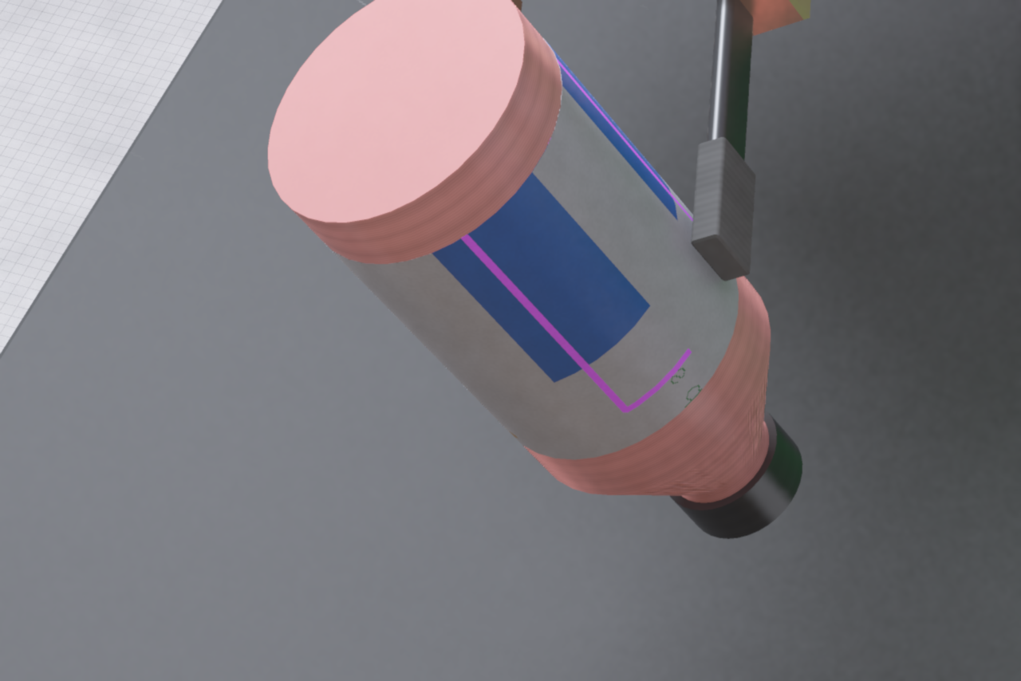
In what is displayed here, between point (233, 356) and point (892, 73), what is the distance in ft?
0.765

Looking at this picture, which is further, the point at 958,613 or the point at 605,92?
the point at 605,92

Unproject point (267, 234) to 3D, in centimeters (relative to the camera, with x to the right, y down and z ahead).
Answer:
(-7.2, -3.2, 104.5)

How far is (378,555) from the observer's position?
0.961 m

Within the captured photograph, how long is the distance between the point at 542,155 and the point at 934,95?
0.404 metres

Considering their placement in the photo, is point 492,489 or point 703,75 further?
point 703,75

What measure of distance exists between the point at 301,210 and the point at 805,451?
0.308m

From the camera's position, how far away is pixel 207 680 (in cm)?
93.1

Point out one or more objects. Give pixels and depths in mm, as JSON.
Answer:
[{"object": "bottle", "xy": [535, 256], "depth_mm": 714}]

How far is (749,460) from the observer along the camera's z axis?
2.609ft

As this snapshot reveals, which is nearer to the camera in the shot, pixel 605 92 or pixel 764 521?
pixel 764 521

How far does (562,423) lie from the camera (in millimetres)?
751

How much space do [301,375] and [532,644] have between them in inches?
4.65

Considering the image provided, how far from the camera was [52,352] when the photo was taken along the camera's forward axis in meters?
1.012

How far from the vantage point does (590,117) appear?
72.3cm

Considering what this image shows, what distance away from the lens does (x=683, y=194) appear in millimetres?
1058

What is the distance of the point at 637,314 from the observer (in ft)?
2.414

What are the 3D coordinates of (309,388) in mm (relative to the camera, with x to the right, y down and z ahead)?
(-58, 14, 1003)
